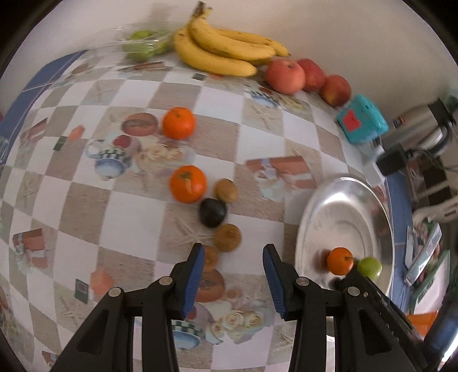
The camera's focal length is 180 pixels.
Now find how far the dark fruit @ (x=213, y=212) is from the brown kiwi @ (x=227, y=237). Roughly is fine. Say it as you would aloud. Three centimetres.
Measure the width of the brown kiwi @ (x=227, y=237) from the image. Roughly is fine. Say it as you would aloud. Three centimetres.
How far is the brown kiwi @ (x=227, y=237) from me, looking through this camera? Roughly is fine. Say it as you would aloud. Fifteen centimetres.
